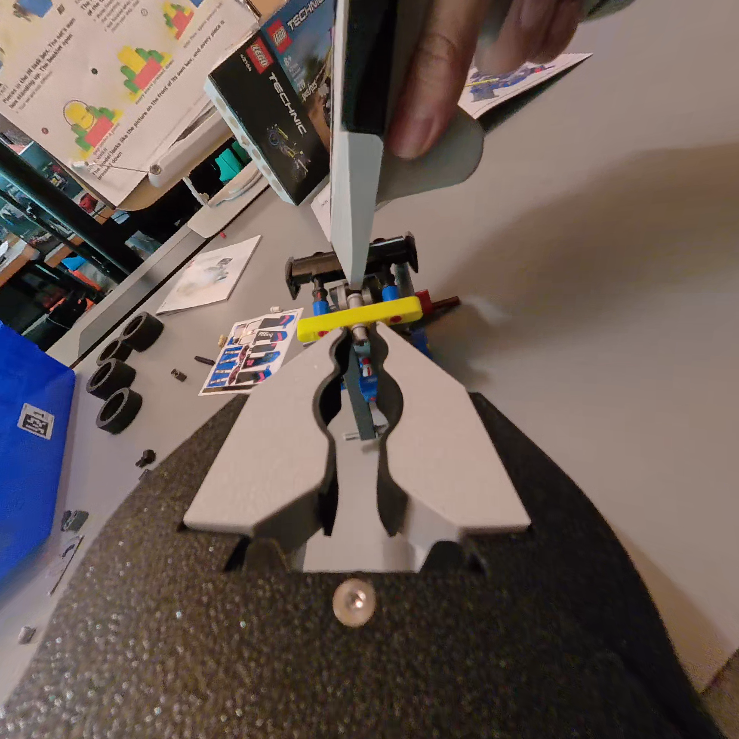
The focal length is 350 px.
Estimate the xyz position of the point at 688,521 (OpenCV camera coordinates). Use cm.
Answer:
(10.2, 4.9, 11.6)

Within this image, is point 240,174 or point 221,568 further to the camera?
point 240,174

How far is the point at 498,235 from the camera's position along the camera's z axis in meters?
0.227

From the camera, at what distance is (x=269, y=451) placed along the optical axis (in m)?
0.078

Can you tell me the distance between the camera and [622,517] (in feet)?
0.406

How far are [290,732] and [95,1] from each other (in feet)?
2.033

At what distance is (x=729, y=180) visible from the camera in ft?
0.569

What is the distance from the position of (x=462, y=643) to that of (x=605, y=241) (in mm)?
208

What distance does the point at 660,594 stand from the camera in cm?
11.0

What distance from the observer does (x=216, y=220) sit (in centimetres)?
52.2

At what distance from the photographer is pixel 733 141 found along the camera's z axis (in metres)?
0.184

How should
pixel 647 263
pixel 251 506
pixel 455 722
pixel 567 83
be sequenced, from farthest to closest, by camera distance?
pixel 567 83, pixel 647 263, pixel 251 506, pixel 455 722

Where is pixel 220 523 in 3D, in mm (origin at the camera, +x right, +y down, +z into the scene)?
(-28, 28, 64)

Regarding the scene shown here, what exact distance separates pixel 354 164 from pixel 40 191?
85.2 centimetres

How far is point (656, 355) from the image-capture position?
0.481 ft

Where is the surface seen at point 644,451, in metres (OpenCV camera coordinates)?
(0.100, 0.030, 0.131)

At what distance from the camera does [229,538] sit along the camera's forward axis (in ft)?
0.203

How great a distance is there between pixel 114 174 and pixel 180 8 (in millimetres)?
201

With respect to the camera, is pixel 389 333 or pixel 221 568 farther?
pixel 389 333

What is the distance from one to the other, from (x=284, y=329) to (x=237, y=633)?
0.821 feet

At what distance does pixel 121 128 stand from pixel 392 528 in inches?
20.88

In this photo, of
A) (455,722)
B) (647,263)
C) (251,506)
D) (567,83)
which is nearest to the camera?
(455,722)
